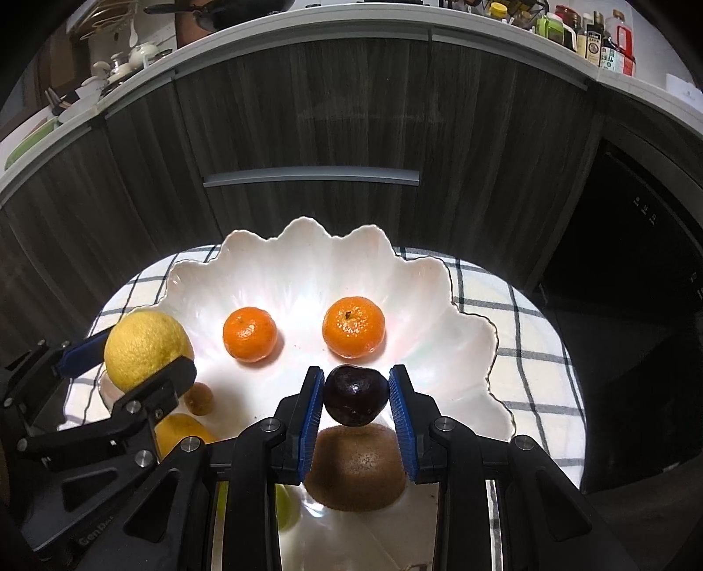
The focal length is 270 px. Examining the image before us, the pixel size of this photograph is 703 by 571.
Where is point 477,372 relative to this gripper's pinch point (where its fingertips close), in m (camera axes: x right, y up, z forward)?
(0.075, -0.007, 0.023)

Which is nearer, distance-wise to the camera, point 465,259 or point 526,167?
point 526,167

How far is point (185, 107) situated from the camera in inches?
17.53

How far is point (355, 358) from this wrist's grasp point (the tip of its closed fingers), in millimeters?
86

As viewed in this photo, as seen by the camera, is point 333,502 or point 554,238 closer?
point 333,502

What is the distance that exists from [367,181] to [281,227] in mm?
288

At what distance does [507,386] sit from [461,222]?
0.53 metres

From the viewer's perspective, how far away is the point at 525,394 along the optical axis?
0.19 meters

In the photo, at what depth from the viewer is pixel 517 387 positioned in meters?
0.20

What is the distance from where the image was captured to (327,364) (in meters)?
0.21

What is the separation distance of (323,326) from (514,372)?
171 millimetres

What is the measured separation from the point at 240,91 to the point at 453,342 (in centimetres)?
64.8

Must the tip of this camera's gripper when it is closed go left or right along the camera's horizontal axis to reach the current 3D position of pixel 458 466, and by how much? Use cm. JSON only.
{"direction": "right", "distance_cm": 2.5}

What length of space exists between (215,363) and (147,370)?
11.9 cm

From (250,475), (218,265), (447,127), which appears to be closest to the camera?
(250,475)

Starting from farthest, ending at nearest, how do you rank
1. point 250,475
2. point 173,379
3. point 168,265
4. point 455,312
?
point 168,265 > point 455,312 > point 173,379 > point 250,475

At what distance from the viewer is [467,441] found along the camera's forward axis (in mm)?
65

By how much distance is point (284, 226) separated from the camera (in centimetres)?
73.1

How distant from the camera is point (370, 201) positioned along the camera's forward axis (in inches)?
24.98

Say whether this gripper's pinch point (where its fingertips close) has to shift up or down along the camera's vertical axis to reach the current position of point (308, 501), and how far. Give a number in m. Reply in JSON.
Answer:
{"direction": "down", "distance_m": 0.099}

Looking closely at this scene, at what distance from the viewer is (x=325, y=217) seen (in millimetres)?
691

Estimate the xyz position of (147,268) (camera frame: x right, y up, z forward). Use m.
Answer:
(-0.307, 0.050, 0.312)

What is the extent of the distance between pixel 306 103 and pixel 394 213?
34.5cm

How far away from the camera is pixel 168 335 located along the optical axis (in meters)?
0.11

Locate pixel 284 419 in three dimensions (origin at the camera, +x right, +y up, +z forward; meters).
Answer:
(-0.023, -0.038, 0.080)

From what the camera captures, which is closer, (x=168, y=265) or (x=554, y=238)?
(x=168, y=265)

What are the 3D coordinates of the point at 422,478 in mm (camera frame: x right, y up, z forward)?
(18, -49, 62)
